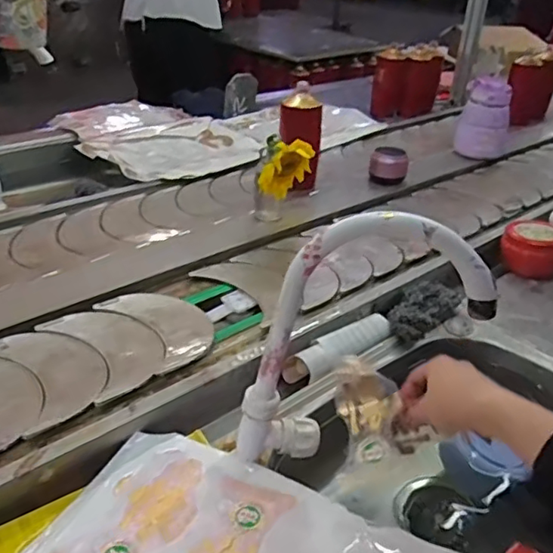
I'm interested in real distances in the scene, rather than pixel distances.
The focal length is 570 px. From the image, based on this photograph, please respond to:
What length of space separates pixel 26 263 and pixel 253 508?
1.810ft

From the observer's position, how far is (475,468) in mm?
668

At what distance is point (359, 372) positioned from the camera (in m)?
0.607

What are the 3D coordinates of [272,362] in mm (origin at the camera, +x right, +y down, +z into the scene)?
(-4, 79, 530)

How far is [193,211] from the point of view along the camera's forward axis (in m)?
1.059

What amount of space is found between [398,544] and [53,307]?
0.522 meters

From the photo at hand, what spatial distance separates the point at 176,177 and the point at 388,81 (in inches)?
34.33

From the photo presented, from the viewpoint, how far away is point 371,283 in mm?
876

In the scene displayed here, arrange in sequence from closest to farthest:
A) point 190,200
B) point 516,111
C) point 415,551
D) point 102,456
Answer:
point 415,551
point 102,456
point 190,200
point 516,111

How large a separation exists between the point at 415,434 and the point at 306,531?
0.525 feet

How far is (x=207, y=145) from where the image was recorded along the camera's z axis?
1377mm

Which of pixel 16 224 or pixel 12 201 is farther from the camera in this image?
pixel 12 201

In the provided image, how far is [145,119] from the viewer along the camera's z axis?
155.4cm

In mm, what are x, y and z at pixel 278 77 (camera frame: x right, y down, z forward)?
(7, -726, 2091)

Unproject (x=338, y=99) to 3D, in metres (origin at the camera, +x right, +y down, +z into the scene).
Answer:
(0.236, -0.670, 2.167)

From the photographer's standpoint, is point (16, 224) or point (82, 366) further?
point (16, 224)

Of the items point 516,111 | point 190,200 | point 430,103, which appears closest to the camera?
point 190,200

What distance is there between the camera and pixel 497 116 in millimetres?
1293

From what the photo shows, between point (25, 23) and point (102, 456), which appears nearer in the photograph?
point (102, 456)

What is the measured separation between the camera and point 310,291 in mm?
850

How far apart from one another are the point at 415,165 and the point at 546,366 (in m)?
0.743

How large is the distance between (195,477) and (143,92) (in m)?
1.922

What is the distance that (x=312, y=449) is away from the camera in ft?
1.888
